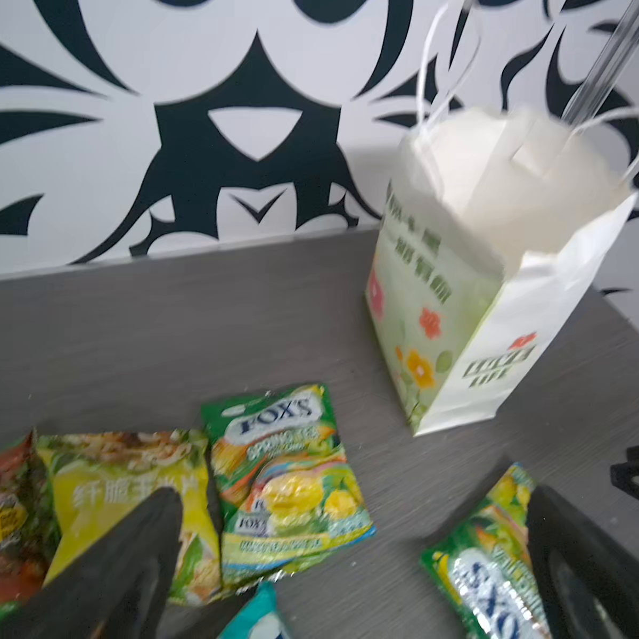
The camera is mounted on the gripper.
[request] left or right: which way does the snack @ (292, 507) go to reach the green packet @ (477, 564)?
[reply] right
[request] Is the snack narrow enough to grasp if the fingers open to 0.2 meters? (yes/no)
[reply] yes
